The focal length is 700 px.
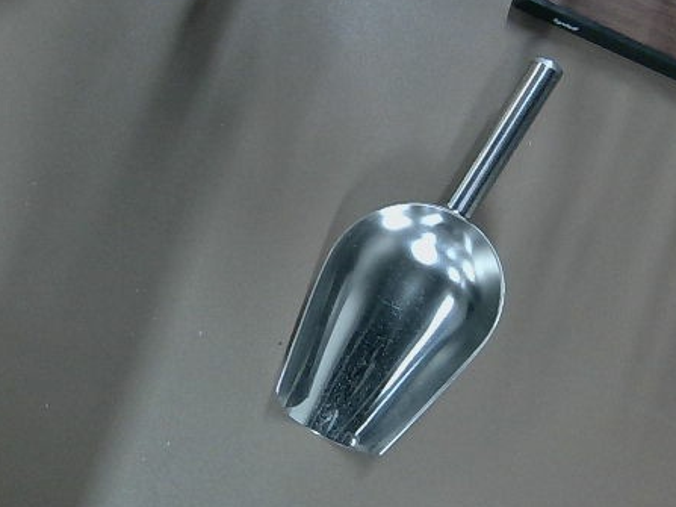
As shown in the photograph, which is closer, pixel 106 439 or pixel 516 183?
pixel 106 439

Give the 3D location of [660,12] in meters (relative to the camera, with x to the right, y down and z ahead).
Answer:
(0.196, -0.147, 0.428)

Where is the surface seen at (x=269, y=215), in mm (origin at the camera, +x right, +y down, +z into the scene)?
(-39, -22, 402)

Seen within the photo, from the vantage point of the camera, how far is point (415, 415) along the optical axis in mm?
389

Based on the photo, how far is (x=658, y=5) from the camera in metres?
0.428

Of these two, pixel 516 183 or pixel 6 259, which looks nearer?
pixel 6 259

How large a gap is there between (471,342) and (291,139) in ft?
0.499

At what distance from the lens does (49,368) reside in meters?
0.386

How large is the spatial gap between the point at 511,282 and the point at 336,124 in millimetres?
140

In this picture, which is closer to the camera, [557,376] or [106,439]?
[106,439]

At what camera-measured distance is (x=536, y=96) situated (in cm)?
36.6

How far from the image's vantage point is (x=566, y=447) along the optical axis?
0.428 metres

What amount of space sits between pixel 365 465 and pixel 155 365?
134mm

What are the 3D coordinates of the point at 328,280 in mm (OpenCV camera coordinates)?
(-5, 15, 379)

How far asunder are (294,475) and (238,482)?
0.105ft

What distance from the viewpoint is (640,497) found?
435mm

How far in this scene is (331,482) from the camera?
409 mm

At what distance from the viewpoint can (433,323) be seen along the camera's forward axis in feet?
1.273

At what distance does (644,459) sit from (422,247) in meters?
0.194

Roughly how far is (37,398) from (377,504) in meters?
0.202

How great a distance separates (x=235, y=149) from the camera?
0.399m
